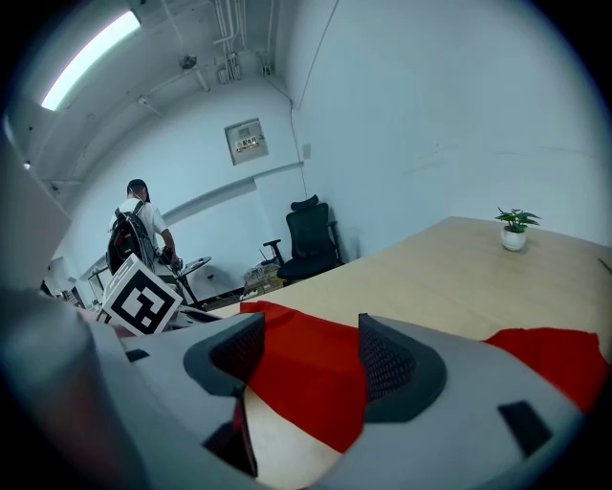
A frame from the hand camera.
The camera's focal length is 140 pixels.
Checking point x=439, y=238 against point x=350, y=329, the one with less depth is point x=350, y=329.
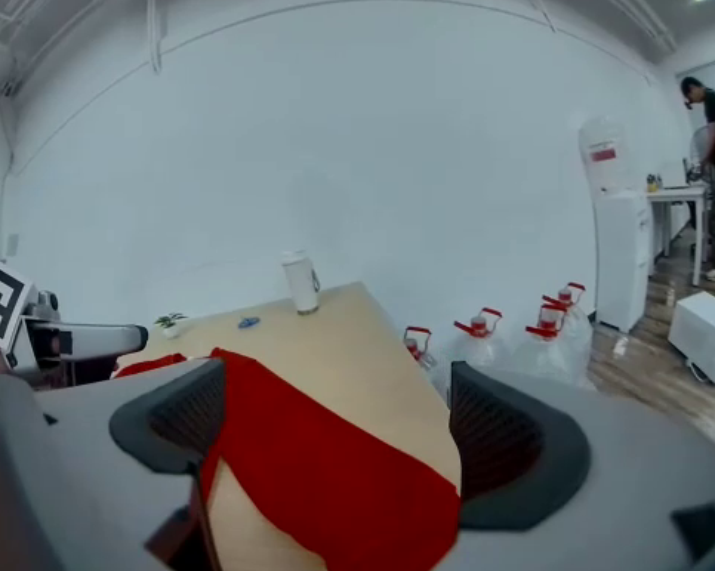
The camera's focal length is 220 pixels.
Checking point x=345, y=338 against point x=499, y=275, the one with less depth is point x=345, y=338.
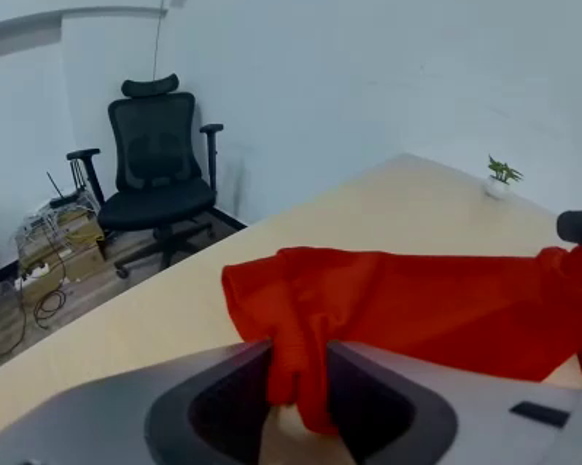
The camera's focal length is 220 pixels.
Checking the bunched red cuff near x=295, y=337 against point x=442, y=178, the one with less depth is the bunched red cuff near x=295, y=337.
